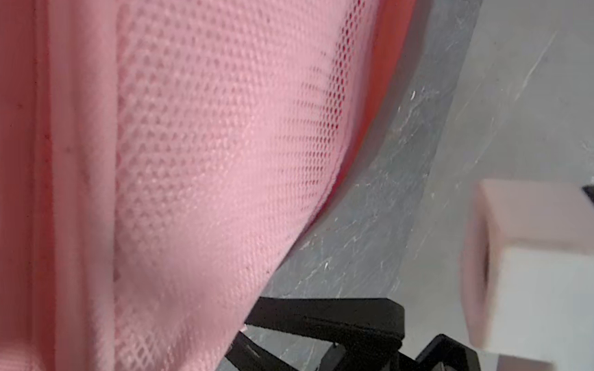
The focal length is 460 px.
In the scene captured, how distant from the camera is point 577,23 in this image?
0.719m

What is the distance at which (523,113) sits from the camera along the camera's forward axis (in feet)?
2.449

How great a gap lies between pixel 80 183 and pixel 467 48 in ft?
2.316

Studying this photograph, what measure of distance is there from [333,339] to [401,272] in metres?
0.611

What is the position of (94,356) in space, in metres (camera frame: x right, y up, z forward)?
(-0.036, -0.029, 0.076)

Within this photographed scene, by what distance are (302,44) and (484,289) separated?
2.53 inches

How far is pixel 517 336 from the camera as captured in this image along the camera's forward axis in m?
0.113

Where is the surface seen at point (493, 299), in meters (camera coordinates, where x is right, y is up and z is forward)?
(0.039, -0.023, 0.111)

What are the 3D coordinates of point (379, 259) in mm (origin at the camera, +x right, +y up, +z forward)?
(97, -91, 639)

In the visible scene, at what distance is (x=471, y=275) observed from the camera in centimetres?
12.5

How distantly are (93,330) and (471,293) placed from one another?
0.295 ft

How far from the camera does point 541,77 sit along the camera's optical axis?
2.419ft

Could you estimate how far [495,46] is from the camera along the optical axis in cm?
75.8

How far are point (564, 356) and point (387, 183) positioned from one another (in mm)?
461

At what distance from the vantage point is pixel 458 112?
2.562ft

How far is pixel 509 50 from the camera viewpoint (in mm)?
751

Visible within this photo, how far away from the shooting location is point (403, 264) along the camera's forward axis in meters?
0.764

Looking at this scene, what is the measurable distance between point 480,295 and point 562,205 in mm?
24
